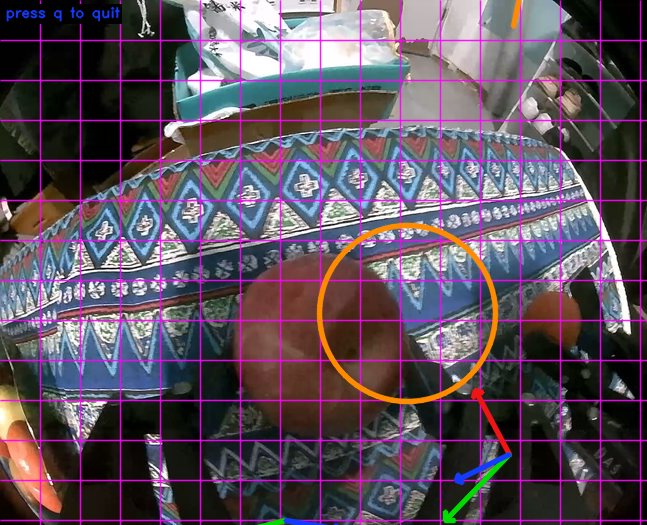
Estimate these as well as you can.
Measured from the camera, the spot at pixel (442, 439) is 2.4in away.
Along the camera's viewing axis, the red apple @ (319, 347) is 2.8in out.
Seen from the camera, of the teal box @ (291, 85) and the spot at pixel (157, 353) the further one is the teal box @ (291, 85).
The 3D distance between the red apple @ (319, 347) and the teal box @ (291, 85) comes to 12.5in.
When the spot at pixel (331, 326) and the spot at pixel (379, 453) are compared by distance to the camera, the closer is the spot at pixel (331, 326).
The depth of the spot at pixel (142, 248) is 5.0in.
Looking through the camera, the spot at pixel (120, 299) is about 4.3in away.
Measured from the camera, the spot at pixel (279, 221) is 5.7in away.
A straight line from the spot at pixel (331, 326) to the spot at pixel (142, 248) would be 5.1in long.
